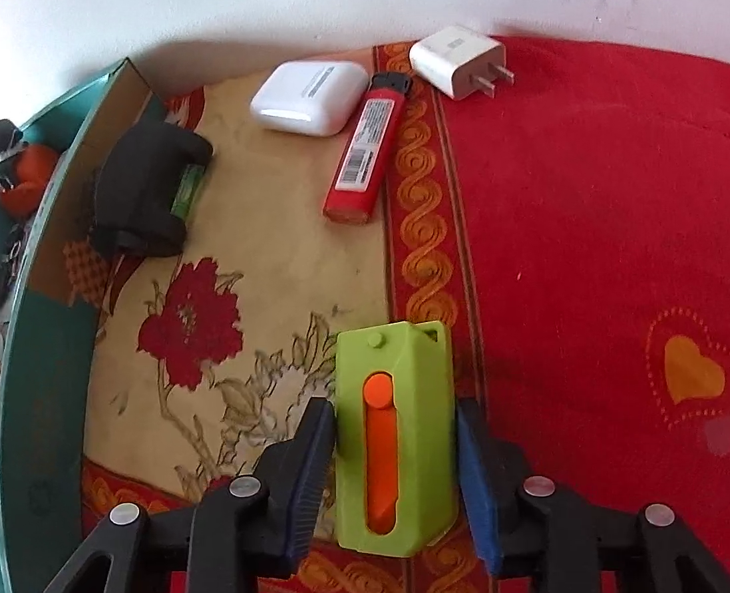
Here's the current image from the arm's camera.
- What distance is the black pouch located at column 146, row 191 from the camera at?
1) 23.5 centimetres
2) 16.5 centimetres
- 2) 16.5 centimetres
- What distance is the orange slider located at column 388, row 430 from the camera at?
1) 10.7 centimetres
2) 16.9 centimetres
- 1) 10.7 centimetres
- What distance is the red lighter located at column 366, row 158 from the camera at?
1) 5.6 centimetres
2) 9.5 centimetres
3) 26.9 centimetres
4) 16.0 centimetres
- 4) 16.0 centimetres
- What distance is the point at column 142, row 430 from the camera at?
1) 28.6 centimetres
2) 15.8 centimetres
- 2) 15.8 centimetres
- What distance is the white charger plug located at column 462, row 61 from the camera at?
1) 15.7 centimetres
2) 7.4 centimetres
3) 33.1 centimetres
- 1) 15.7 centimetres
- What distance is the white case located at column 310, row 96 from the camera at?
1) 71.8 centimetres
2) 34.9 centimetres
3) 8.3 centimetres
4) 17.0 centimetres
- 4) 17.0 centimetres
